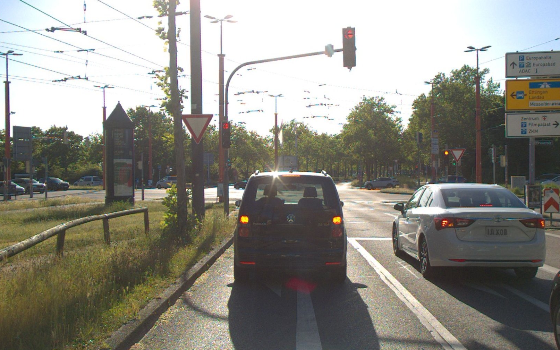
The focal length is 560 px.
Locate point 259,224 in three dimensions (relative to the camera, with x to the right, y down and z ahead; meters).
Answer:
(-0.30, 0.68, 7.94)

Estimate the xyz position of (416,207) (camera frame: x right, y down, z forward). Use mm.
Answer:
(2499, 568, 10216)

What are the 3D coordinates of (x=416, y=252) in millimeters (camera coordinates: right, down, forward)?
(2442, 1320, 9982)

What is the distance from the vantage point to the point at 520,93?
72.6 feet

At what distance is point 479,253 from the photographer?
315 inches

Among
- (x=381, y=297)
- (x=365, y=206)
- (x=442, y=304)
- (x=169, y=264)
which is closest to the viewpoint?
(x=442, y=304)

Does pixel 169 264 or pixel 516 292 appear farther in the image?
pixel 169 264

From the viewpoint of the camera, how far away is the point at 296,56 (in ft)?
57.6

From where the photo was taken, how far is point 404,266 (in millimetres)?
9938

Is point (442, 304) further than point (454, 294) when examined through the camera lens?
No

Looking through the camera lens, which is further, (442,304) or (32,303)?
(442,304)

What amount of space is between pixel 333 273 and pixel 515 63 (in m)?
16.8

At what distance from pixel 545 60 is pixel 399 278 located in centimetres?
1684

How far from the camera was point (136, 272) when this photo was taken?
27.2 feet

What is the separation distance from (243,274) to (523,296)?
385cm

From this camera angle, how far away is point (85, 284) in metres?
6.54

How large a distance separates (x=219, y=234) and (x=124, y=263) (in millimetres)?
5286

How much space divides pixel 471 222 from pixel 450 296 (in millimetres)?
1137

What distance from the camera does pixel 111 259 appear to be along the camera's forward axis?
776 centimetres

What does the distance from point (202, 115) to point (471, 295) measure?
8.88 metres

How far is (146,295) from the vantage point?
6688 mm

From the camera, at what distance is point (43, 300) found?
542cm

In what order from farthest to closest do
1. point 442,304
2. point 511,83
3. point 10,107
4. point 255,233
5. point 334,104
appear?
1. point 10,107
2. point 334,104
3. point 511,83
4. point 255,233
5. point 442,304
